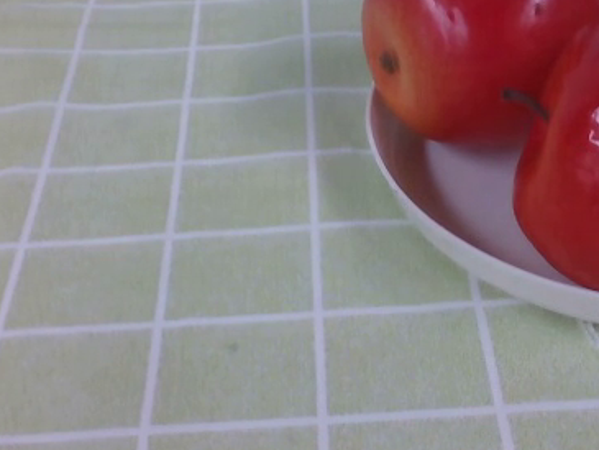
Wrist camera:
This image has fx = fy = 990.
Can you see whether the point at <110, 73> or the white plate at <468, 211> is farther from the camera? The point at <110, 73>.
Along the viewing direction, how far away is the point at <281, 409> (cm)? 27.0cm.
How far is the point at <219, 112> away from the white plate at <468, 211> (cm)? 11.1cm.
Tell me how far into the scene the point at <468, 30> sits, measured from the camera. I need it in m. 0.293m.
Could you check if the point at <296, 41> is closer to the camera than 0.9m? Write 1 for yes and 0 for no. 1
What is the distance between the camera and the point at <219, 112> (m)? 0.381m.
